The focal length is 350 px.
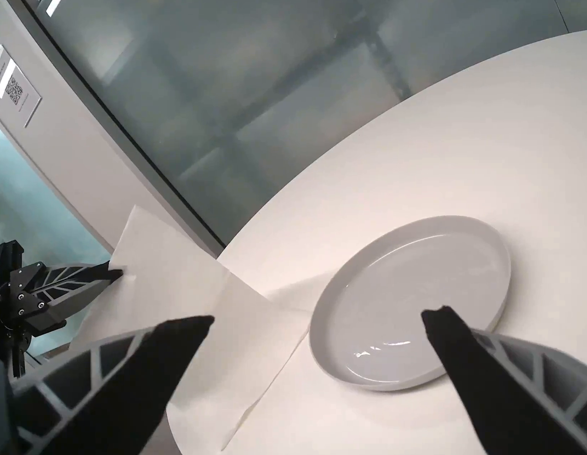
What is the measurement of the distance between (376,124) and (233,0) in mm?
548

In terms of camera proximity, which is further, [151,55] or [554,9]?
[151,55]

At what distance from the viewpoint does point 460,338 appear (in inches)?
3.30

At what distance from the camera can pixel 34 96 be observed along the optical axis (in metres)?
1.228

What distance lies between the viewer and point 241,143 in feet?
3.944

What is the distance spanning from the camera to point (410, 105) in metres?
0.789

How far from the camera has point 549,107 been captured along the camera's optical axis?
39.3 centimetres

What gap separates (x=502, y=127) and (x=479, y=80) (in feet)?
0.887

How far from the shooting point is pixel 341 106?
103.0cm

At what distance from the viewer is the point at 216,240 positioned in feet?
4.814

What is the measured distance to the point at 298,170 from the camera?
1202mm

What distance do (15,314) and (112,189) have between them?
4.047ft

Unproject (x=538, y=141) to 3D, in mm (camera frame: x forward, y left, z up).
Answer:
(354, -274, 97)

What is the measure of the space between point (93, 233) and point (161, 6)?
3.448 ft

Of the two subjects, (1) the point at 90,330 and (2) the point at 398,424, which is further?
(1) the point at 90,330

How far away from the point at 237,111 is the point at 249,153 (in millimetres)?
148

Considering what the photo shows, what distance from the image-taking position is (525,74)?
0.517 m

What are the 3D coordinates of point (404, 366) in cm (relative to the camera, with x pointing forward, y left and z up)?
(24.2, -8.0, -10.1)

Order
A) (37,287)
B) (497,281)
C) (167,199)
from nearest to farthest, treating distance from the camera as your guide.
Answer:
(497,281)
(37,287)
(167,199)

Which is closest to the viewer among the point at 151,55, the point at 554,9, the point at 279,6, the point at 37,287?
the point at 37,287

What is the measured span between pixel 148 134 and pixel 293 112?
56.9 centimetres

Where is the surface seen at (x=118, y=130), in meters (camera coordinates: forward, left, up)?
(1.271, 0.652, 0.361)
